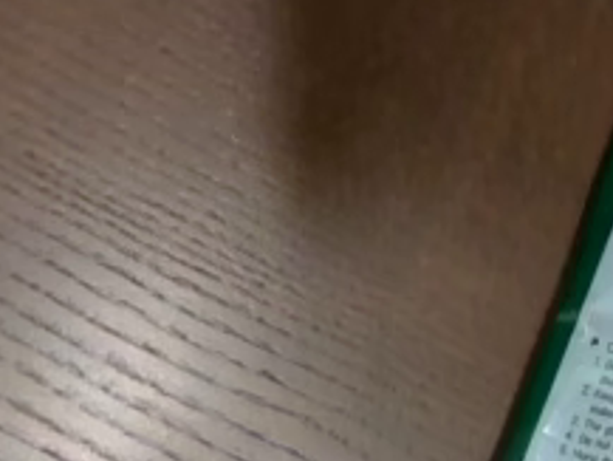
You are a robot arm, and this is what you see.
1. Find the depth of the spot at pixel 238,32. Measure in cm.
19.2 cm.
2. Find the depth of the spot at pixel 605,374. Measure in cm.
19.0 cm.
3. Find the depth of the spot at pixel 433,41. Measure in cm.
19.0 cm.
